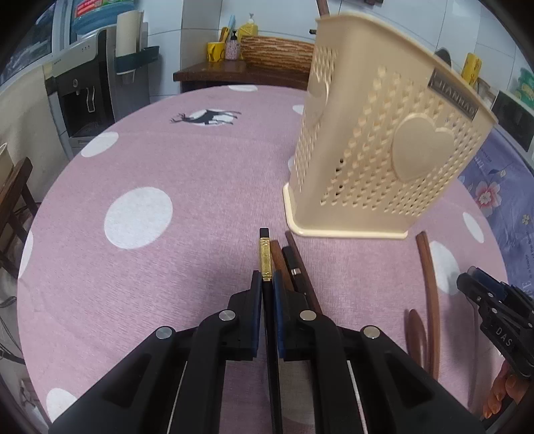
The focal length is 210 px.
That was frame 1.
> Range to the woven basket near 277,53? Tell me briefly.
Roughly 506 mm from the viewpoint.
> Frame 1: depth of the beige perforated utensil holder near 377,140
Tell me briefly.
It's about 92 mm away.
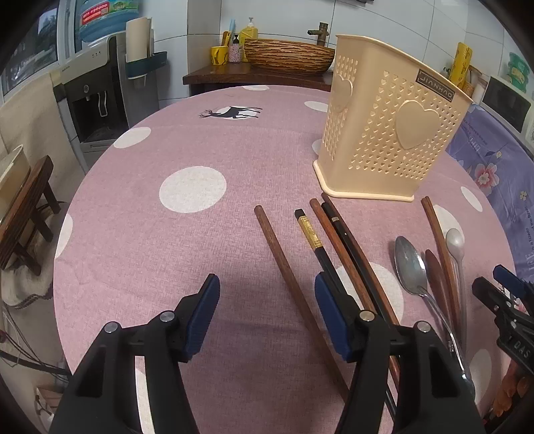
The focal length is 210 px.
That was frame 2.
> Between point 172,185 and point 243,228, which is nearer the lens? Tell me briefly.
It's point 243,228.
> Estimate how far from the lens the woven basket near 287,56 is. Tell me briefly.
Somewhere near 544 mm.
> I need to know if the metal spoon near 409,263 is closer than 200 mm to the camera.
yes
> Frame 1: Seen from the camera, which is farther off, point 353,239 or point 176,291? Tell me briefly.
Point 353,239 is further.
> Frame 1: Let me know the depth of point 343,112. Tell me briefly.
Roughly 82 mm from the viewpoint.
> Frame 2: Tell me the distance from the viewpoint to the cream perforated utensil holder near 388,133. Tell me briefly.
Somewhere near 140 mm.
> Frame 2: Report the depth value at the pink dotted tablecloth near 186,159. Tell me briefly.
About 222 mm from the camera.
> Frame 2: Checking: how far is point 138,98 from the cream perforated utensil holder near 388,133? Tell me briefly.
Best guess: 839 mm.
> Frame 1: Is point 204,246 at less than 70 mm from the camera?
no
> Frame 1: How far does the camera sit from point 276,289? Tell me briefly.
Its depth is about 96 mm.
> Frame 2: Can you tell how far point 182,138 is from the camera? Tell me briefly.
Depth: 255 mm.
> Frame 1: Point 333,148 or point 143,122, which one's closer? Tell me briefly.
Point 333,148, I think.
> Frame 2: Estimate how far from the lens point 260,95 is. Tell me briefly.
The camera is 395 mm from point 260,95.
